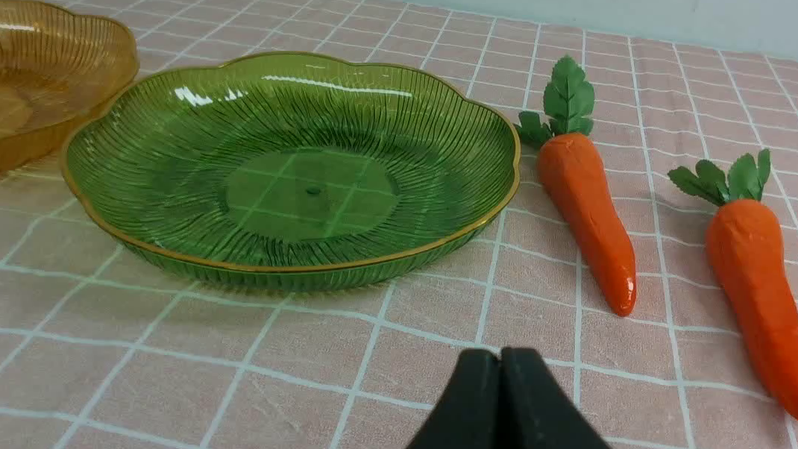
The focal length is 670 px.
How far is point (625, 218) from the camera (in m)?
0.434
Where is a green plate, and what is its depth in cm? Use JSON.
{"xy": [291, 171], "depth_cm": 43.9}
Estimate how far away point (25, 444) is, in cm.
25.8
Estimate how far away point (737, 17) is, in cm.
71.2
